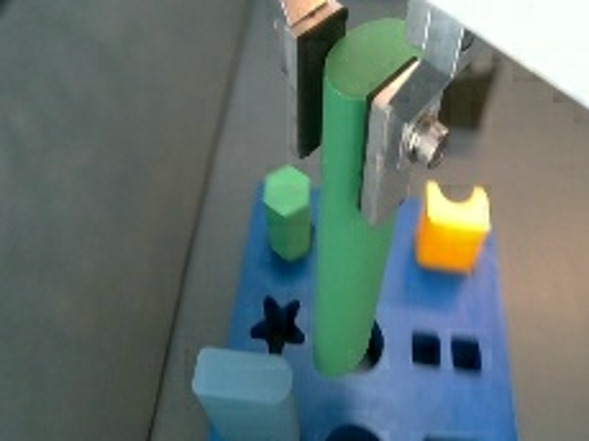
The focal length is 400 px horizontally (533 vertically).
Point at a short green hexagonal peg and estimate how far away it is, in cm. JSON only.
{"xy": [288, 193], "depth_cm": 33.0}
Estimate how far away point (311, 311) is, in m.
0.340
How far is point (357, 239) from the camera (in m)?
0.163
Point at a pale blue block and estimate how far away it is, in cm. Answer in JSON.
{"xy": [249, 401], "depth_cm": 20.9}
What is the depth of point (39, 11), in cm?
35.7
